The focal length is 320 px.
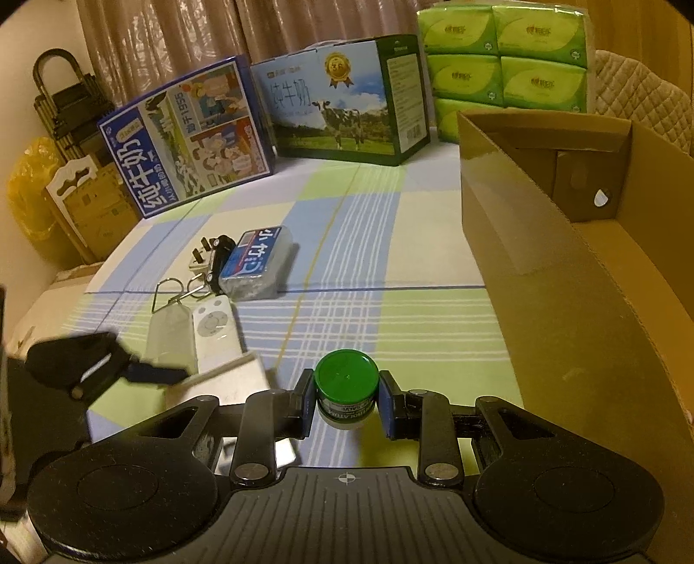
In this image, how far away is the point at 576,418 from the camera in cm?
10.4

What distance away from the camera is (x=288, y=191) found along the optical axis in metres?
0.470

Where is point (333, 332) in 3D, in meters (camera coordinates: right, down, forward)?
(-0.009, 0.026, 0.263)

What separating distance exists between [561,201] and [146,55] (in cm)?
190.1

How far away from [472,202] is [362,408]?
0.681ft

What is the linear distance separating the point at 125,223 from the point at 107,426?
108.1 centimetres

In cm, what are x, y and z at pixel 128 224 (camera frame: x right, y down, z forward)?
(-82.8, -28.9, 101.5)

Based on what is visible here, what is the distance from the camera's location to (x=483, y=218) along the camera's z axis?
22.9 cm

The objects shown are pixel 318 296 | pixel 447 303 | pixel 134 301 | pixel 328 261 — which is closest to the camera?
pixel 447 303

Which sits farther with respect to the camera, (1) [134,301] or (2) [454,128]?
(2) [454,128]

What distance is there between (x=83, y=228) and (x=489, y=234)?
1.502 m

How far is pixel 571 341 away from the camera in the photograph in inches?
4.28

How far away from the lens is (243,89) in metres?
0.413

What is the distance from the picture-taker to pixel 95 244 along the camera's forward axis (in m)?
1.089

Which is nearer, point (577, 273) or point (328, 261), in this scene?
point (577, 273)

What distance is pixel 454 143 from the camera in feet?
1.611

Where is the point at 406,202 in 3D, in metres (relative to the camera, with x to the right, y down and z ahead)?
(0.075, -0.118, 0.380)

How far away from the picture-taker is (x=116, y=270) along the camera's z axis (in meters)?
0.432

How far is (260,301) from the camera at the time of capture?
0.308m

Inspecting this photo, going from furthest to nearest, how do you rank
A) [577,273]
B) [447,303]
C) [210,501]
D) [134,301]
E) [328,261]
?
[134,301], [328,261], [447,303], [577,273], [210,501]

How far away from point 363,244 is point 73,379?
29.0 centimetres

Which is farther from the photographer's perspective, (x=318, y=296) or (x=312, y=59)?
(x=312, y=59)

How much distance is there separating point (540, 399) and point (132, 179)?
661 mm
